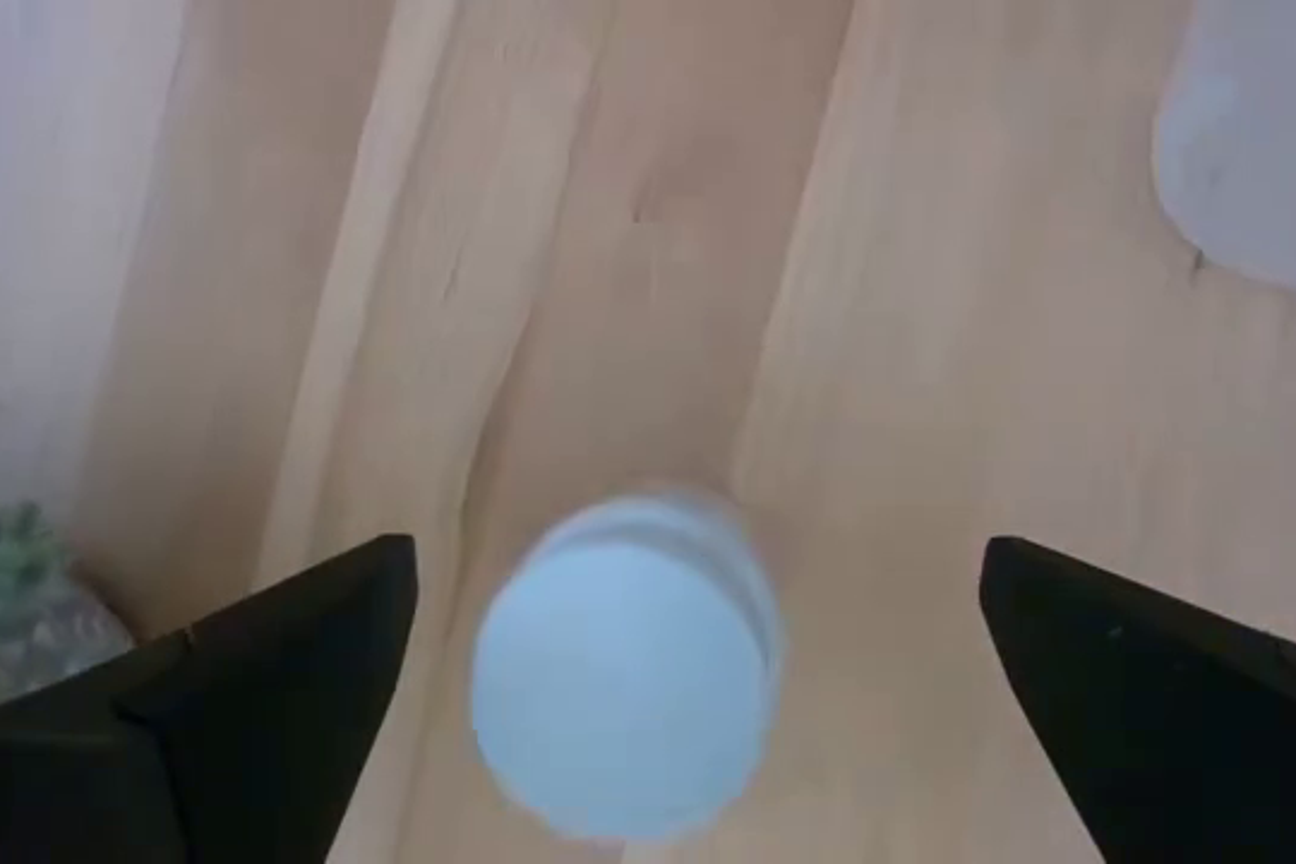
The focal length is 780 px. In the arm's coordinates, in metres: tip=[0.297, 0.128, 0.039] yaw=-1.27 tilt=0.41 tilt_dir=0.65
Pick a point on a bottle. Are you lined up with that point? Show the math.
Bottle: pixel (625, 692)
Where the gripper would land: (705, 575)
Offset right in the image ≈ -0.007 m
Offset up in the image ≈ -0.010 m
Image right, in the arm's axes = (cos(yaw), sin(yaw)) = (cos(-1.27), sin(-1.27)) = (0.296, -0.955)
Image up, in the arm's axes = (-sin(yaw), cos(yaw)) = (0.955, 0.296)
Move = offset right · image right + offset up · image up = -0.007 · (0.296, -0.955) + (-0.010) · (0.955, 0.296) = (-0.012, 0.004) m
New position = tip + move = (0.297, 0.128) + (-0.012, 0.004) = (0.285, 0.132) m
Distance to move = √((-0.012)² + 0.004²) = 0.013 m
Lined up (within 0.02 m)? 0.013 < 0.02, so yes
